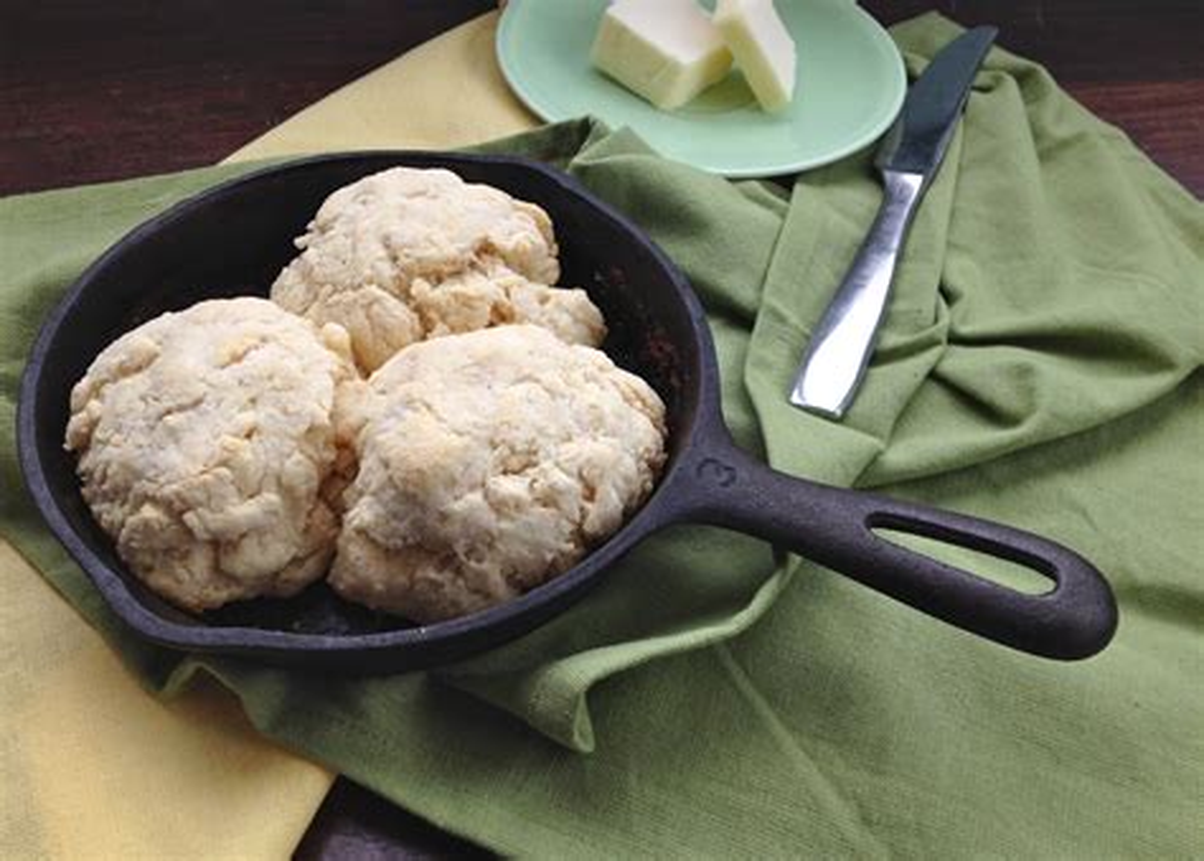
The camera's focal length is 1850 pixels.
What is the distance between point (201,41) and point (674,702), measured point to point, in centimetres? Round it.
Estimated: 30 centimetres.
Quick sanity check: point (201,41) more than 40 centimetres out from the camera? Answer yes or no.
Yes
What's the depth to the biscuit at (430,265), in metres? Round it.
0.45 metres or so.
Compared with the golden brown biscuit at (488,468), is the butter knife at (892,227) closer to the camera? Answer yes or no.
No
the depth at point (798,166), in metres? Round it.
That's 0.57 metres.
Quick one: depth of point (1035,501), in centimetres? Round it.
Roughly 48 centimetres.
